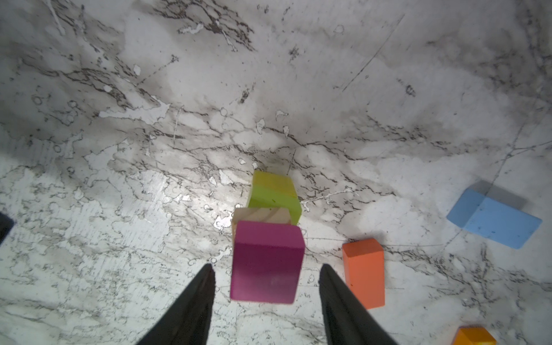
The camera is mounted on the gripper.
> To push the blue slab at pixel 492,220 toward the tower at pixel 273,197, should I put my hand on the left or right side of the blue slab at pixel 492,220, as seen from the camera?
right
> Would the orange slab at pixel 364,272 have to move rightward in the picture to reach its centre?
no
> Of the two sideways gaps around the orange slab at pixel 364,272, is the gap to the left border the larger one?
yes
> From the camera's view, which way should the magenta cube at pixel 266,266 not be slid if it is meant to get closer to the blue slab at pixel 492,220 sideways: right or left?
left
